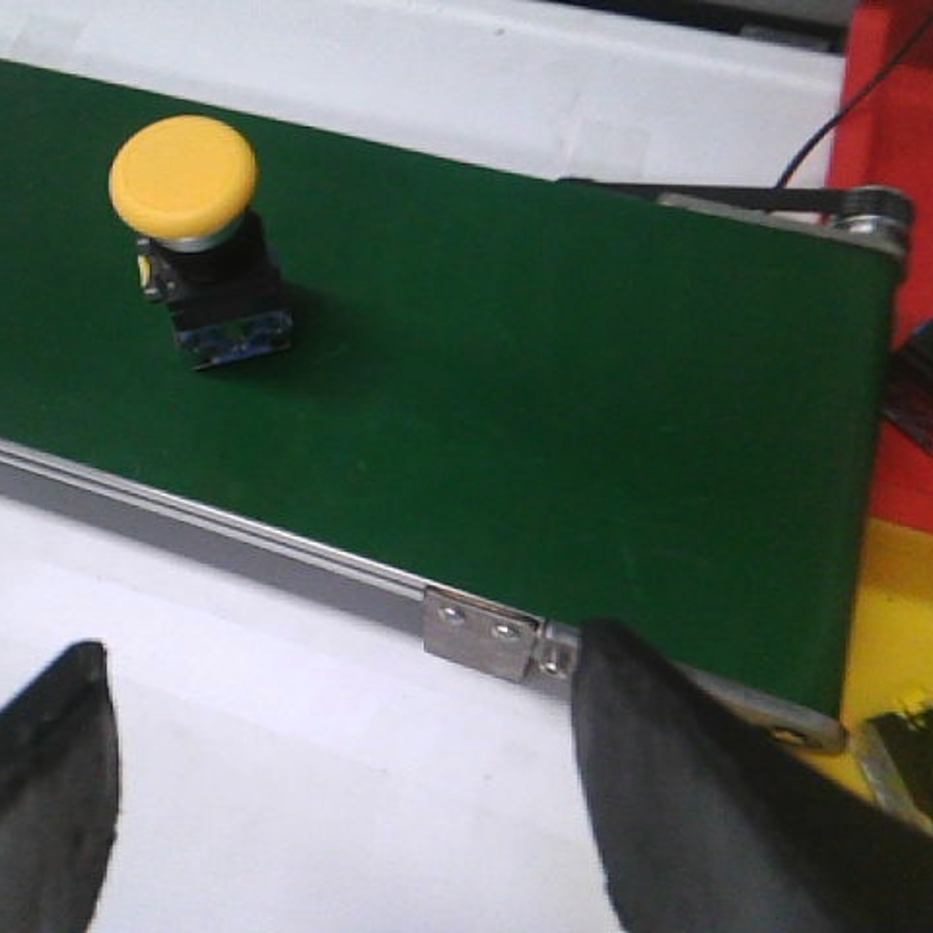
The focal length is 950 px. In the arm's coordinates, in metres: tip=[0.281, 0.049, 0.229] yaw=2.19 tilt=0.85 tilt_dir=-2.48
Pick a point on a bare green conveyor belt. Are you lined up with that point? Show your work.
Bare green conveyor belt: pixel (570, 403)
Spot straight below the gripper: (392, 866)
Gap right in the picture ≈ 0.061 m
Gap up in the picture ≈ 0.121 m
Picture right, in the arm's axes = (cos(yaw), sin(yaw)) = (cos(2.19), sin(2.19)) = (-0.580, 0.814)
Picture up, in the arm's axes = (-sin(yaw), cos(yaw)) = (-0.814, -0.580)
Move = gap right × picture right + gap up × picture up = 0.061 × (-0.580, 0.814) + 0.121 × (-0.814, -0.580) = (-0.134, -0.021) m
Goal = tip + move = (0.281, 0.049) + (-0.134, -0.021) = (0.147, 0.028) m
Distance to move = √((-0.134)² + (-0.021)²) = 0.136 m
Lined up (within 0.02 m)? 0.136 ≥ 0.02, so no
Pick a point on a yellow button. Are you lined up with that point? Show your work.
Yellow button: pixel (187, 173)
Spot straight below the gripper: (392, 866)
Gap right in the picture ≈ -0.040 m
Gap up in the picture ≈ 0.142 m
Picture right, in the arm's axes = (cos(yaw), sin(yaw)) = (cos(2.19), sin(2.19)) = (-0.580, 0.814)
Picture up, in the arm's axes = (-sin(yaw), cos(yaw)) = (-0.814, -0.580)
Move = gap right × picture right + gap up × picture up = -0.040 × (-0.580, 0.814) + 0.142 × (-0.814, -0.580) = (-0.092, -0.115) m
Goal = tip + move = (0.281, 0.049) + (-0.092, -0.115) = (0.189, -0.066) m
Distance to move = √((-0.092)² + (-0.115)²) = 0.147 m
Lined up (within 0.02 m)? 0.147 ≥ 0.02, so no
